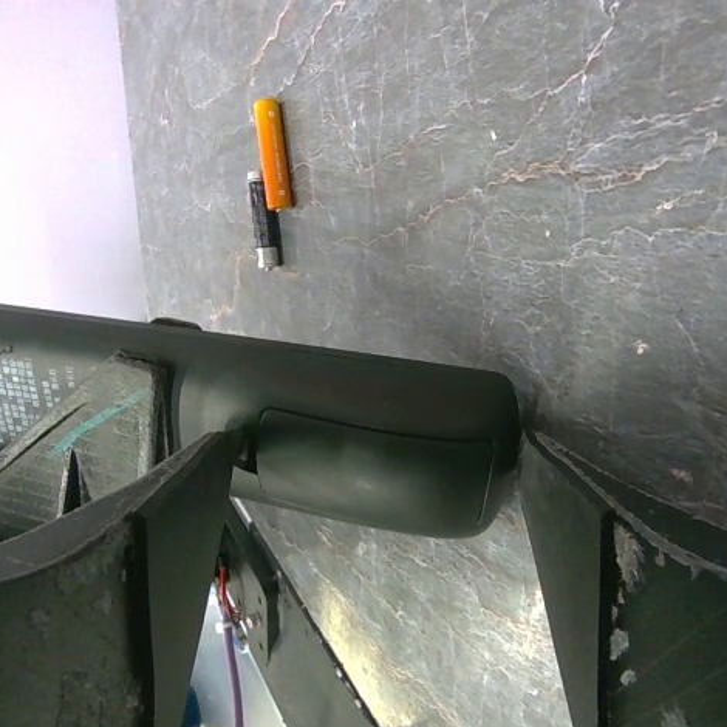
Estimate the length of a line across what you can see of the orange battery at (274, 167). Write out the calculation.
Real span ≈ 4.2 cm
Opposite edges: (266, 100), (280, 207)
Apparent span = sqrt((280 - 266)^2 + (207 - 100)^2) = 108 px
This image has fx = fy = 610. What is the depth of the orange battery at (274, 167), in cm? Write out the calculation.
Depth = focal length * real span / apparent span = 610 * 4.2 / 108 = 23.7 cm
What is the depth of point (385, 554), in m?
0.234
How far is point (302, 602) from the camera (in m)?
0.332
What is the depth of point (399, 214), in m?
0.185
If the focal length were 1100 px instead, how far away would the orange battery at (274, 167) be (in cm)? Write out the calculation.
Depth = focal length * real span / apparent span = 1100 * 4.2 / 108 = 42.8 cm
